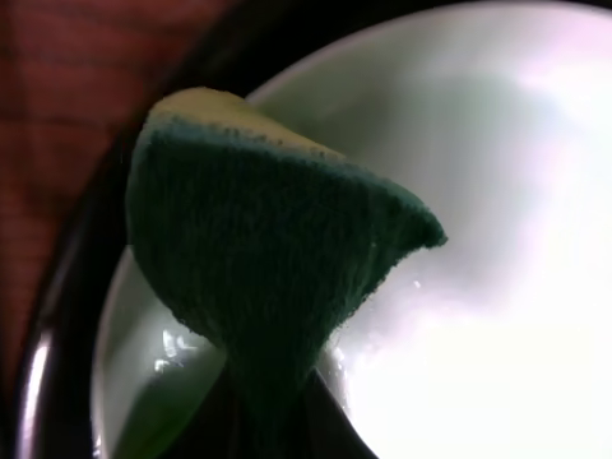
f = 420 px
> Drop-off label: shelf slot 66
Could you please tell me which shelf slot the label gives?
Shelf slot 66
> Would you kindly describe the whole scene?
A dark green sponge with a yellowish layer is pinched at the bottom of the view, above a round, glossy white surface that looks like a dish. A shiny black rim surrounds the white surface, and a reddish-brown surface is visible at the upper left. Bright light reflects off the right side.
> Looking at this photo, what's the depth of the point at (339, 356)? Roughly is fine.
119 mm
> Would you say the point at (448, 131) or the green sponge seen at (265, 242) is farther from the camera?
The point at (448, 131)
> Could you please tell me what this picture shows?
It is a blurry close-up of a green and yellow sponge held by a dark gripper over a shiny white round surface with a black rim.
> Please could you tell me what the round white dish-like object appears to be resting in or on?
Something black with a shiny rim
